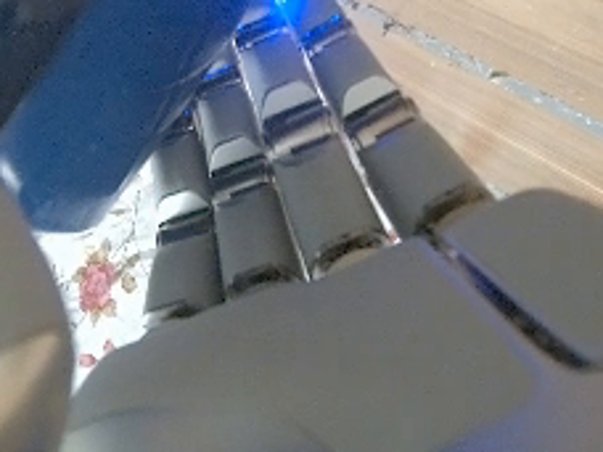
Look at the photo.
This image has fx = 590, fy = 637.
Pixel [104, 302] and pixel [548, 173]: distance, in centimeters? Leave out the unit. Answer: 45.0
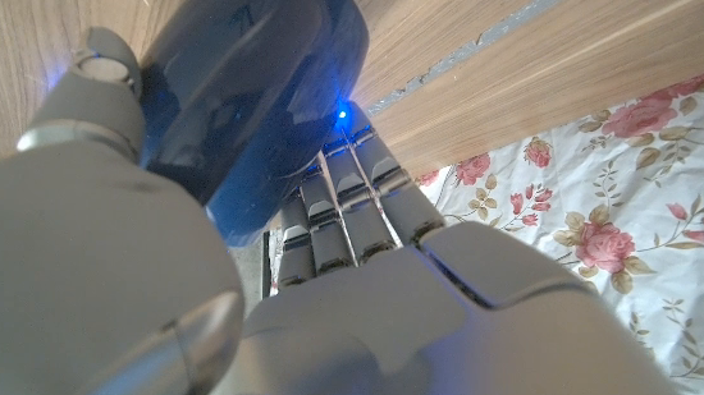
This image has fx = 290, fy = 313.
Pixel [536, 146] and pixel [371, 114]: distance, in centimeters? Leave out the unit. Answer: 28.1
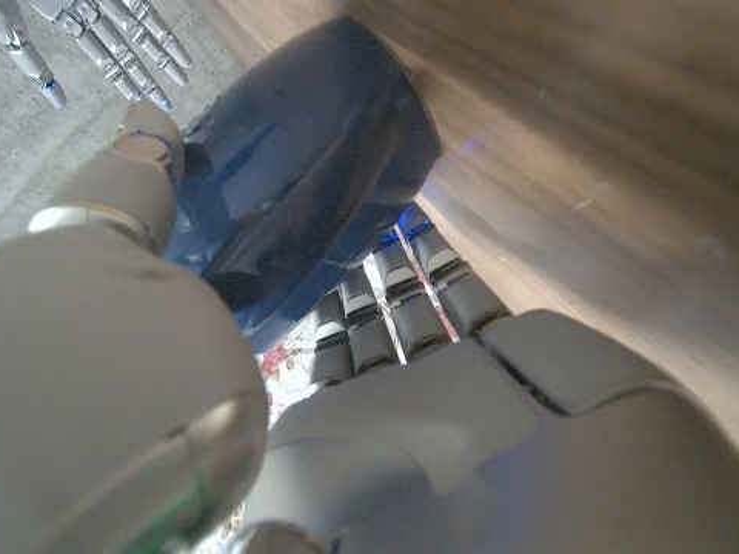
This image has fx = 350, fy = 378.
Pixel [705, 339] and pixel [538, 102]: distance, in centimeters? Leave out the unit. Answer: 6.5
